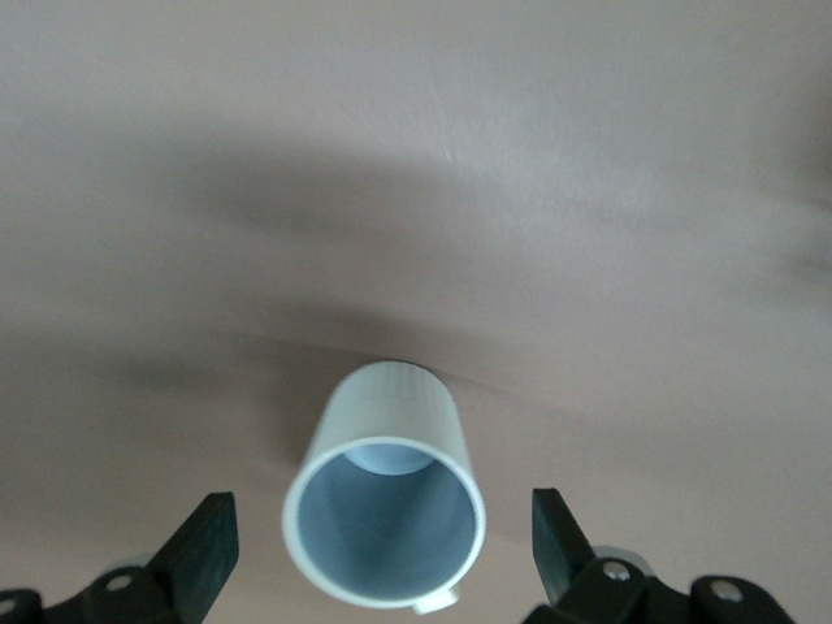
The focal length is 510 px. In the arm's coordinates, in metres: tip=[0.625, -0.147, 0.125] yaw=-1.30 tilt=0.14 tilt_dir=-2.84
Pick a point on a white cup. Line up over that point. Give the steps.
White cup: at (385, 510)
Where the gripper would land: (391, 424)
Gap right in the picture ~ -0.007 m
Gap up in the picture ~ -0.073 m
Picture right, in the arm's axes = (cos(yaw), sin(yaw)) = (cos(-1.30), sin(-1.30)) = (0.267, -0.964)
Picture up, in the arm's axes = (-sin(yaw), cos(yaw)) = (0.964, 0.267)
Move = gap right * picture right + gap up * picture up = -0.007 * (0.267, -0.964) + (-0.073) * (0.964, 0.267) = (-0.072, -0.013) m
New position = tip + move = (0.625, -0.147) + (-0.072, -0.013) = (0.553, -0.160) m
Distance to move = sqrt((-0.072)**2 + (-0.013)**2) = 0.073 m
Lined up before the move (within 0.02 m)? 0.073 >= 0.02, so no
